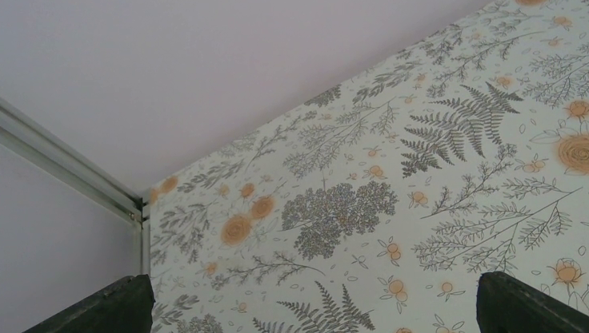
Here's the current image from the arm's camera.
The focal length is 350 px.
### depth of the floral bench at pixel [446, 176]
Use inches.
Roughly 13.7 inches.

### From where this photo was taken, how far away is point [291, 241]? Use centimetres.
Roughly 37.5 centimetres.

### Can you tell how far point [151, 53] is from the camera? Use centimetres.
Roughly 41.8 centimetres.

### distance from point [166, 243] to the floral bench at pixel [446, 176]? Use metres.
Roughly 0.344 metres.

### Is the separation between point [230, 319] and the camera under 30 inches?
Yes.

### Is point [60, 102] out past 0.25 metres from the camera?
Yes.

